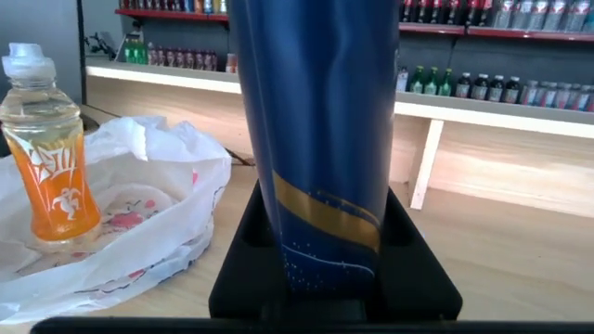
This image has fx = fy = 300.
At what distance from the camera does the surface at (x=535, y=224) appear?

46.6 cm

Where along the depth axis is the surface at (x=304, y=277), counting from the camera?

6.7 cm

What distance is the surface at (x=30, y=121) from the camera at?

28.4 cm

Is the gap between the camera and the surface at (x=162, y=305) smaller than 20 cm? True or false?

false

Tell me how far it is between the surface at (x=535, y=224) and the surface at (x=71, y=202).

63.0 cm

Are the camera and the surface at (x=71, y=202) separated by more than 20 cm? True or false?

true

